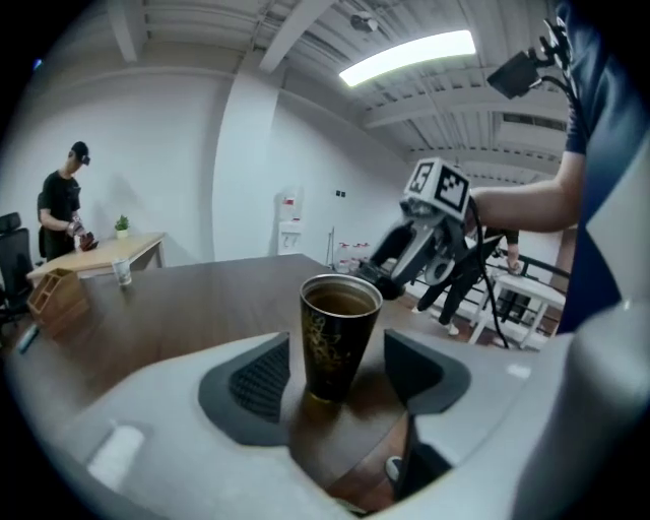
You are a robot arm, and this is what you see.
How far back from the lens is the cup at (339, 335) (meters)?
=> 0.12 m
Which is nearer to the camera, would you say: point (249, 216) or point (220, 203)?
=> point (220, 203)
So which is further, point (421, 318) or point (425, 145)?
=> point (425, 145)
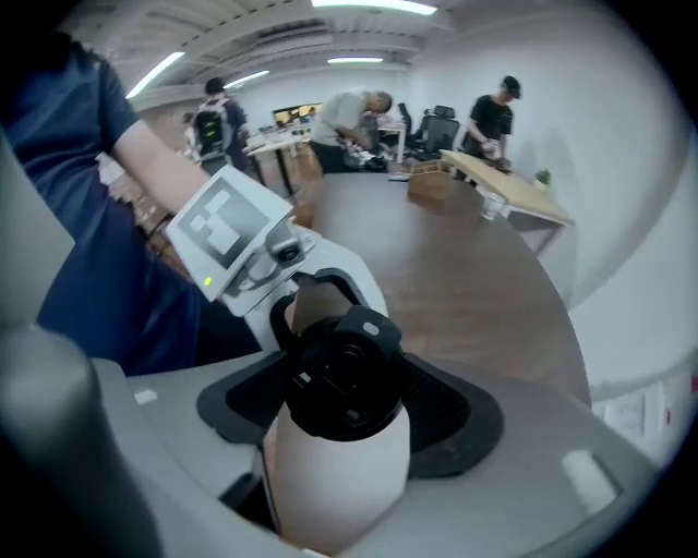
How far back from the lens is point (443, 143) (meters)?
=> 1.67 m
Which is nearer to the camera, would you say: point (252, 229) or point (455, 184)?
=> point (252, 229)
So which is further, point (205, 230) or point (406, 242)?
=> point (406, 242)
